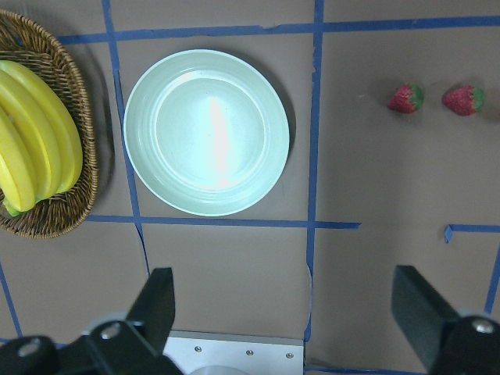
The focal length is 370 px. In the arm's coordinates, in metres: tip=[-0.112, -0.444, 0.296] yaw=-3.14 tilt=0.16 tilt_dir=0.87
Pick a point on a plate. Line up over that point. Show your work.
Plate: at (207, 133)
Spot straight below the gripper: (297, 137)
Error right in the image: about -0.109 m
Error up in the image: about 0.006 m
Image right, in the arm's axes = (cos(yaw), sin(yaw)) = (cos(-3.14), sin(-3.14)) = (-1.000, -0.002)
Image up, in the arm's axes = (-sin(yaw), cos(yaw)) = (0.002, -1.000)
Move = error right * image right + error up * image up = -0.109 * (-1.000, -0.002) + 0.006 * (0.002, -1.000) = (0.109, -0.006) m
Goal = tip + move = (-0.112, -0.444) + (0.109, -0.006) = (-0.003, -0.450) m
Length of the move = sqrt(0.109^2 + (-0.006)^2) = 0.109 m
Lined up already (within 0.02 m)? 0.109 >= 0.02, so no
